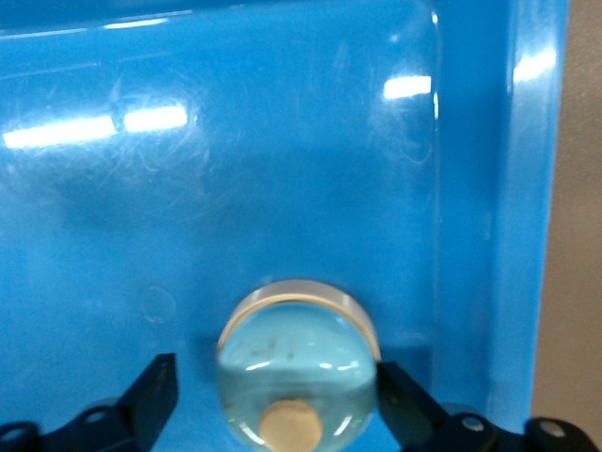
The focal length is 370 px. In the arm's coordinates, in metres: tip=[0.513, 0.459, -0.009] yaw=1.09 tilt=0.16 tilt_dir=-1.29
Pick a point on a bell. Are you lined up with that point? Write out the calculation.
Bell: pixel (297, 373)
Where the gripper would land: (279, 360)
Gap right in the image ≈ 0.013 m
Gap up in the image ≈ 0.024 m, ignoring height (the point only appears below the landing spot because of the viewpoint)
Image right, in the arm's axes = (cos(yaw), sin(yaw)) = (cos(1.09), sin(1.09)) = (0.462, 0.887)
Image up, in the arm's axes = (-sin(yaw), cos(yaw)) = (-0.887, 0.462)
Move = gap right × image right + gap up × image up = 0.013 × (0.462, 0.887) + 0.024 × (-0.887, 0.462) = (-0.015, 0.023) m
Target = tip + move = (0.513, 0.459) + (-0.015, 0.023) = (0.498, 0.482) m
Distance to move = √((-0.015)² + 0.023²) = 0.027 m
Lined up (within 0.02 m)? 0.027 ≥ 0.02, so no
